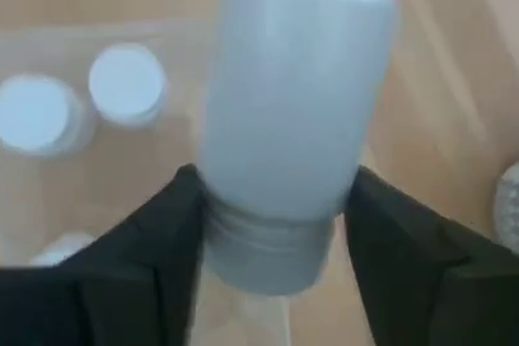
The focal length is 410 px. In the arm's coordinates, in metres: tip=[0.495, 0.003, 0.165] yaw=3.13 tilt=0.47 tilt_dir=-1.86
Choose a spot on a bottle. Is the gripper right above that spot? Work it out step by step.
Bottle: pixel (307, 29)
Where the gripper would land: (264, 195)
Offset right in the image ~ 0.002 m
Offset up in the image ~ 0.034 m
Image right, in the arm's axes = (cos(yaw), sin(yaw)) = (cos(3.13), sin(3.13)) = (-1.000, 0.012)
Image up, in the arm's axes = (-sin(yaw), cos(yaw)) = (-0.012, -1.000)
Move = offset right * image right + offset up * image up = 0.002 * (-1.000, 0.012) + 0.034 * (-0.012, -1.000) = (-0.002, -0.034) m
New position = tip + move = (0.495, 0.003) + (-0.002, -0.034) = (0.493, -0.031) m
Distance to move = sqrt((-0.002)**2 + (-0.034)**2) = 0.034 m
Lined up (within 0.02 m)? 0.034 >= 0.02, so no
